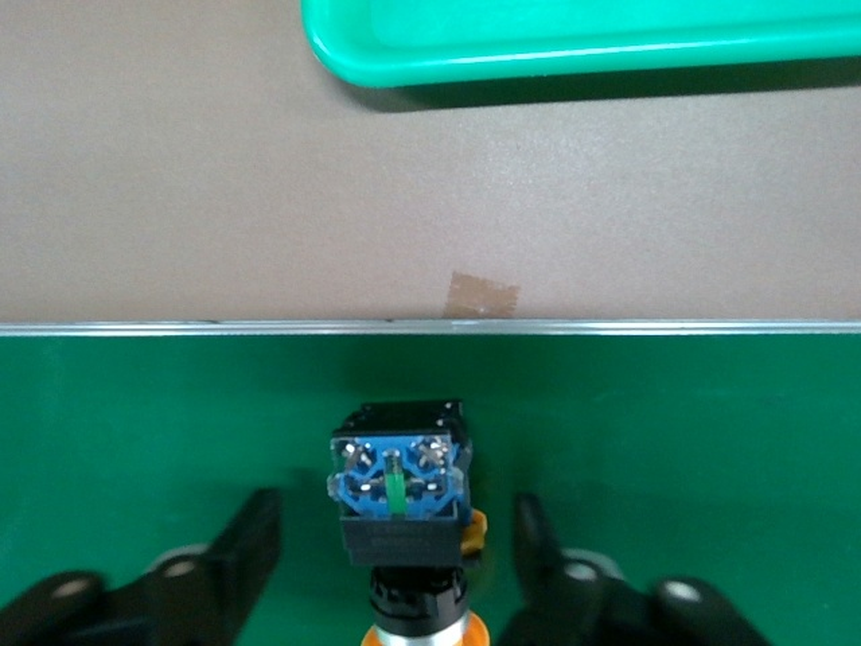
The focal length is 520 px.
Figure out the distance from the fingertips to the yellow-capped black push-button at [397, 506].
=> Roughly 3.5 centimeters.
